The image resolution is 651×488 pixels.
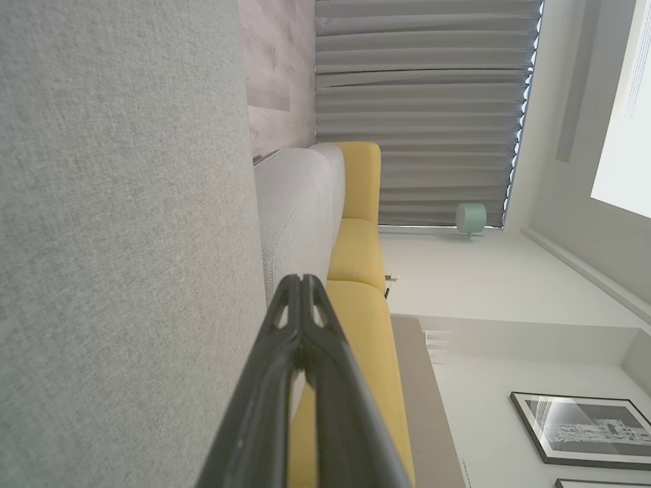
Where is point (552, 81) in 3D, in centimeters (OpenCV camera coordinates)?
(204.6, -146.9, 313.8)

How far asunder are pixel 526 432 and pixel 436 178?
2548 mm

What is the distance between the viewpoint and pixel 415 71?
3.25 meters

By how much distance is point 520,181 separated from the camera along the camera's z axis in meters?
3.46

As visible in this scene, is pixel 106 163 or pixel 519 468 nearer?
pixel 106 163

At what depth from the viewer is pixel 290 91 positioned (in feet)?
7.29

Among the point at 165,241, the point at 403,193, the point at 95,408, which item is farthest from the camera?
the point at 403,193

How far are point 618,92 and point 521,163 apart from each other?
3.231 feet

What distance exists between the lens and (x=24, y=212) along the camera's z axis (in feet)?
0.33

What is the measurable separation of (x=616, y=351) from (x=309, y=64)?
300.8cm

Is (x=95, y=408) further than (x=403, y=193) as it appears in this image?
No

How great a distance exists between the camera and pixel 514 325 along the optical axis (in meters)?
1.98

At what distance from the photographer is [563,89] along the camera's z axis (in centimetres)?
314.9

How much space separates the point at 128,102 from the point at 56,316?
103 millimetres

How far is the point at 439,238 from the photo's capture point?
10.995 ft

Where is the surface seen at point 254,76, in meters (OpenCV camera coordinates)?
(-0.314, -0.742, 1.460)

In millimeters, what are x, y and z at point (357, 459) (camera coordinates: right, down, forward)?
(5, 35, 52)

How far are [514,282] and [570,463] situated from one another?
4.185 feet

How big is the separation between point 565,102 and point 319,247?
3.29 metres

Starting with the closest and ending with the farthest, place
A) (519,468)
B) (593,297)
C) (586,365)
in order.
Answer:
1. (519,468)
2. (586,365)
3. (593,297)

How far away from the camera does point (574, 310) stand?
209.6 cm

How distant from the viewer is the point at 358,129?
3474 millimetres

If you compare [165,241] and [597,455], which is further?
[597,455]
